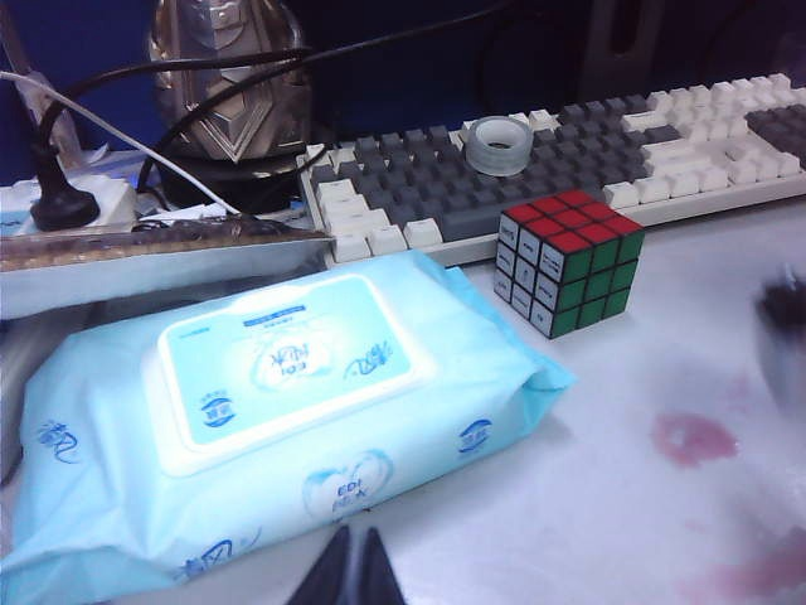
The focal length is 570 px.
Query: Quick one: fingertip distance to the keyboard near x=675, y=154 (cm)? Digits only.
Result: 40.3
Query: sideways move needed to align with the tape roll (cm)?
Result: 6.3 to the right
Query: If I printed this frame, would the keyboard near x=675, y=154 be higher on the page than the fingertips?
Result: yes
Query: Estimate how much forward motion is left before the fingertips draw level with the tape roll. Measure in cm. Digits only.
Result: 32.8
